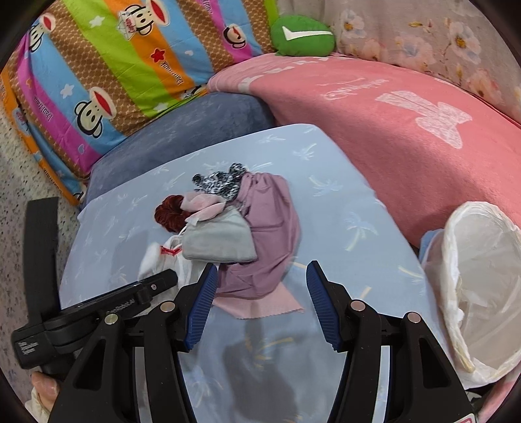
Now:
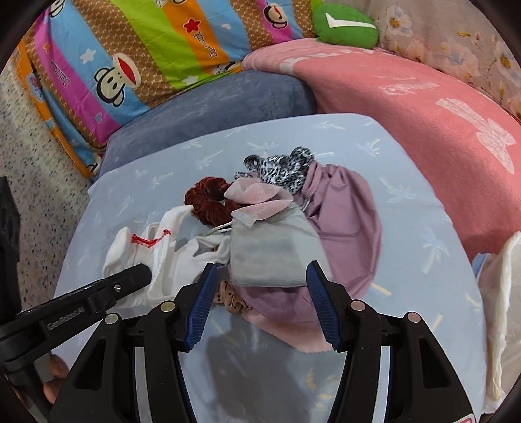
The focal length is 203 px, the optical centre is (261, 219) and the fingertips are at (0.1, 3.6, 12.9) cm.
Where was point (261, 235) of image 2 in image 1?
[205, 232]
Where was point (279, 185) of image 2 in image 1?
[218, 194]
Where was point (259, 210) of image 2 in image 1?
[200, 213]
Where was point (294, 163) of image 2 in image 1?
[228, 176]
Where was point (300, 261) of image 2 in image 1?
[235, 249]
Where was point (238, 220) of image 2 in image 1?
[189, 224]
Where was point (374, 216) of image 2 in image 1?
[289, 207]
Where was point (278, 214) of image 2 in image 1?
[219, 215]
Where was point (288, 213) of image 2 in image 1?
[226, 214]
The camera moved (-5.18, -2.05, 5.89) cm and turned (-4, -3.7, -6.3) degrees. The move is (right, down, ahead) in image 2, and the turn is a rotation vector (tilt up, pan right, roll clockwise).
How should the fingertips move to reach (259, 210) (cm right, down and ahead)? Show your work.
In image 1: (200, 213)
Lens distortion: small
Corrected for the turn = (200, 213) rotated by (4, 3.7, 6.3) degrees = (216, 193)
Shift in x = 216 − 259 = -43 px
Pixels from centre = 216 − 261 = -45 px
Depth = (focal length × move right − pixels from centre × move ahead) / shift = (203 × (-5.18) − (-45) × 5.89) / (-43) = (-1051.54 − (-265.05)) / (-43) = -786.49 / (-43) = 18.3 cm
Right of the camera = (x − centre x) × depth / focal length = (259 − 261) × 18.3 / 203 = -0.2 cm
Down from the camera = (y − centre y) × depth / focal length = (210 − 219) × 18.3 / 203 = -0.8 cm
Offset = (right, down, depth) − fingertips = (-0.2, -0.8, 18.3) − (0.1, 3.6, 12.9) = (-0.3, -4.4, 5.4) cm
Between the fingers? no
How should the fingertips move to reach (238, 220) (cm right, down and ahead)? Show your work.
In image 1: (189, 224)
Lens distortion: too large to triangulate
Depth ≈ 17.7 cm
Right of the camera = (x − centre x) × depth / focal length = (238 − 261) × 17.7 / 203 = -2.0 cm
Down from the camera = (y − centre y) × depth / focal length = (220 − 219) × 17.7 / 203 = 0.1 cm
Offset = (right, down, depth) − fingertips = (-2.0, 0.1, 17.7) − (0.1, 3.6, 12.9) = (-2.1, -3.5, 4.8) cm
Between the fingers? no
